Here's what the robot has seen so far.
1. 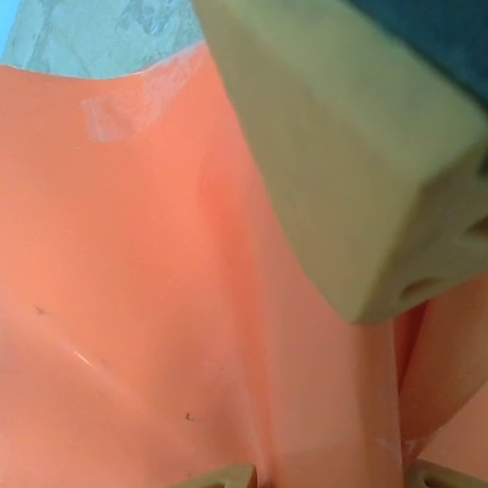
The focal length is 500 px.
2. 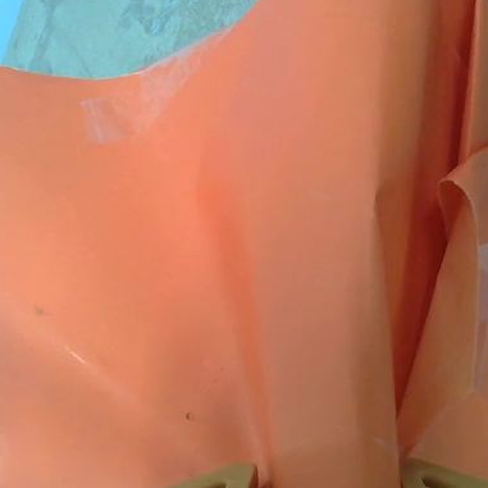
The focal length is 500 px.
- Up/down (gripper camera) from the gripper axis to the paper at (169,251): up
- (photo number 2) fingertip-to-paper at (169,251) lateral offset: 3 cm left
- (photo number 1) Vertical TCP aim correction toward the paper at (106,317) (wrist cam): up
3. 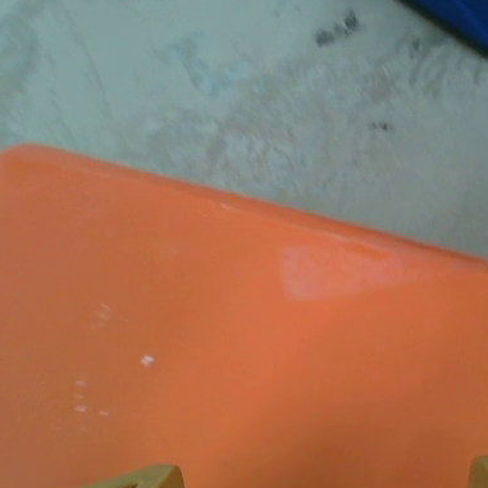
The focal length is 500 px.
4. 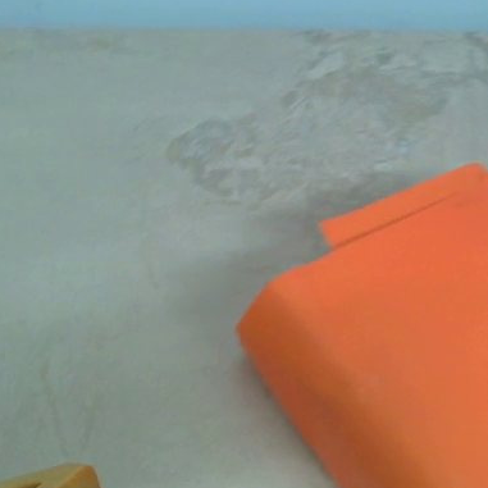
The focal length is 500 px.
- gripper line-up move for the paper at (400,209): 4 cm right, 0 cm up
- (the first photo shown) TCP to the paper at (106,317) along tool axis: 3 cm
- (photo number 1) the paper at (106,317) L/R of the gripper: left
